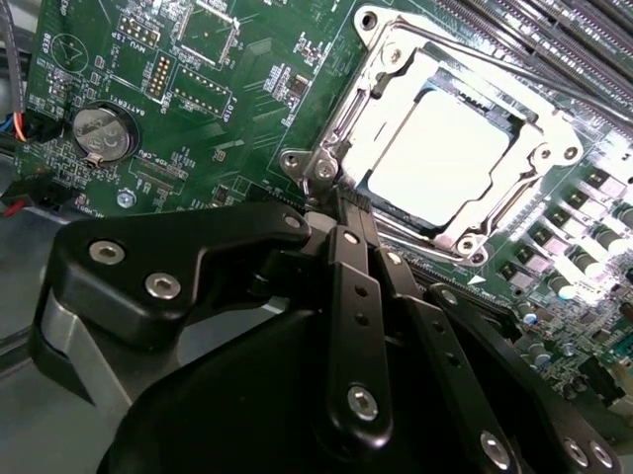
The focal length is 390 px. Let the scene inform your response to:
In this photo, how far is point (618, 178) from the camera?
0.157 meters

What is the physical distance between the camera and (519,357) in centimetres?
10.3

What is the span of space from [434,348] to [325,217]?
64 millimetres

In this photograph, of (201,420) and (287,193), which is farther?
(287,193)

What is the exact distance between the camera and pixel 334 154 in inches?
5.76

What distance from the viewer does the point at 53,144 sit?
0.149m

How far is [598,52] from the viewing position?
5.24 inches

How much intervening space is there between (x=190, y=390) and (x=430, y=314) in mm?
62

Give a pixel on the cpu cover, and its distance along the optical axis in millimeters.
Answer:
(388, 94), 134 millimeters

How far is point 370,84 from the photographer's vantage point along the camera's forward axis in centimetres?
13.5

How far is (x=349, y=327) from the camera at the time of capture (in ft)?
0.267

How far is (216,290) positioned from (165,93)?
8.1cm

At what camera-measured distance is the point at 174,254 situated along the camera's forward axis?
82mm

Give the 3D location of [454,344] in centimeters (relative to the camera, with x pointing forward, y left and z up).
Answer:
(9.2, -3.3, -2.6)

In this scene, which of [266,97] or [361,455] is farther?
[266,97]

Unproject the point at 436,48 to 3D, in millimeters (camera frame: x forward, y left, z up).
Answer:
(130, -41, 62)

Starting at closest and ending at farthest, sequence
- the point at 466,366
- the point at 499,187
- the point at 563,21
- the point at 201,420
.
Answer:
the point at 201,420 < the point at 466,366 < the point at 563,21 < the point at 499,187

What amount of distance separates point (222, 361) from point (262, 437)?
0.015 meters
